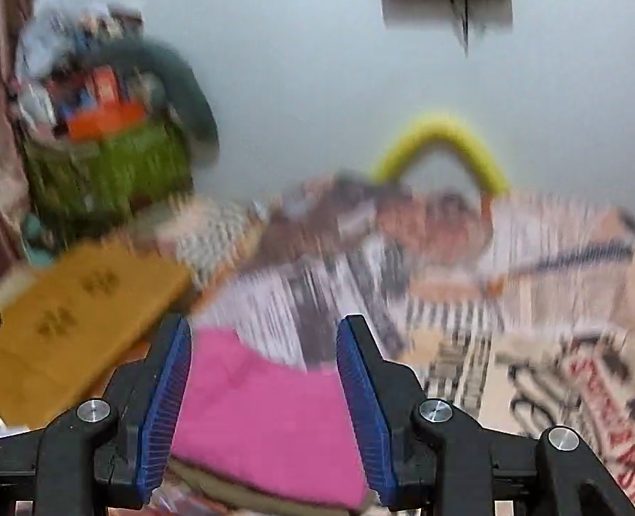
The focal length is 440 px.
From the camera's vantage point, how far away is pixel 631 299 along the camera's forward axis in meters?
0.485

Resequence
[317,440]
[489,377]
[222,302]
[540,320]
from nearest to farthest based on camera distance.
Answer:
[317,440] → [489,377] → [540,320] → [222,302]

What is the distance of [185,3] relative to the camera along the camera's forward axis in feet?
4.639

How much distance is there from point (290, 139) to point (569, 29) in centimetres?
107.4

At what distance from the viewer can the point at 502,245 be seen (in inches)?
25.99

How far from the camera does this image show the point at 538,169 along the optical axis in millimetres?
1332

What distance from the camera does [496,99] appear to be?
1266 mm

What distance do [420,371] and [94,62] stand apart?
1565mm

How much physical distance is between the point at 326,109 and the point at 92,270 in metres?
0.990

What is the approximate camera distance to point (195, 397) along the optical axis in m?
0.464

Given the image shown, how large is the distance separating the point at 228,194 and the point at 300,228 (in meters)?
1.126

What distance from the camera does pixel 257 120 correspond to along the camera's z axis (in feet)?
5.206

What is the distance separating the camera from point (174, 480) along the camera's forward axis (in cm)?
42.2

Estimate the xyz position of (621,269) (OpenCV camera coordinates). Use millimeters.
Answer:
(437, 26, 518)

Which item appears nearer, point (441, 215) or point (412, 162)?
point (441, 215)

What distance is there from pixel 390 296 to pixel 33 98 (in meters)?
1.642

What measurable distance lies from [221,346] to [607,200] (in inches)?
55.50

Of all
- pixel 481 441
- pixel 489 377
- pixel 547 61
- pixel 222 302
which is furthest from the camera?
pixel 547 61

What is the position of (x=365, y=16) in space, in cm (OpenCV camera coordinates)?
(17.4, -77.2, 126.3)

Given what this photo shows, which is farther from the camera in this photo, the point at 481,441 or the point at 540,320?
the point at 540,320

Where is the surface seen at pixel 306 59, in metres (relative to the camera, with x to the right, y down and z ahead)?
(-0.025, -0.681, 1.404)

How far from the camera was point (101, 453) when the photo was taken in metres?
0.067

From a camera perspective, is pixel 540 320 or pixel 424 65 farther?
pixel 424 65
